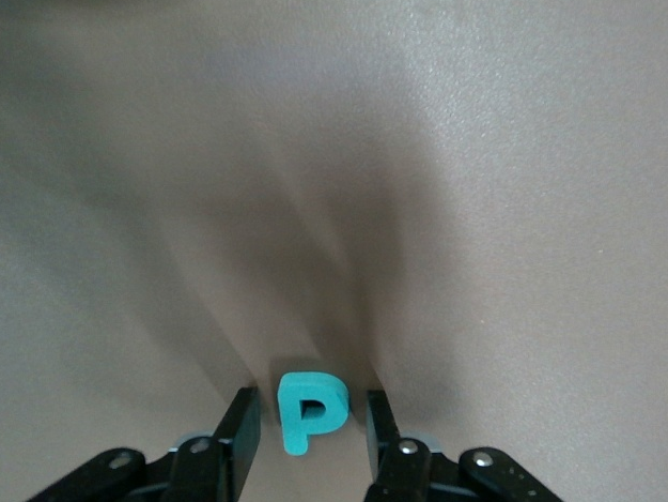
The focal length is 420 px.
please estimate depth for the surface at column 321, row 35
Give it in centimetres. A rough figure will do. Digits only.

12

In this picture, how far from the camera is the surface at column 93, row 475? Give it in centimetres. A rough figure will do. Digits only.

10

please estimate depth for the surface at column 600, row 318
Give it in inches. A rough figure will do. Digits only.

5

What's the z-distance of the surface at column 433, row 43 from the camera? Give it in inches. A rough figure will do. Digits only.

5

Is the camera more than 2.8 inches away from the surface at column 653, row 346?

yep

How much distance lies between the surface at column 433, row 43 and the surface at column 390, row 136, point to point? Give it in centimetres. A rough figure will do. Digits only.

3

